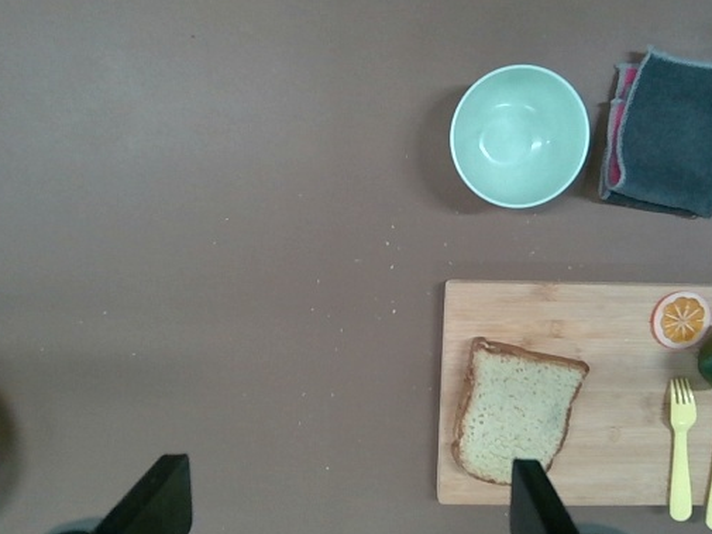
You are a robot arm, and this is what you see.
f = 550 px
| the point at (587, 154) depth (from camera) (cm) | 50.7 |
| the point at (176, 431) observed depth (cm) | 57.6 |
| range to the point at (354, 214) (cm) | 53.0 |
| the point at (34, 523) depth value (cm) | 60.4 |
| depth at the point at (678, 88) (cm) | 47.7 |
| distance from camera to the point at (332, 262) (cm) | 53.8 |
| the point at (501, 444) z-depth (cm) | 53.1 |
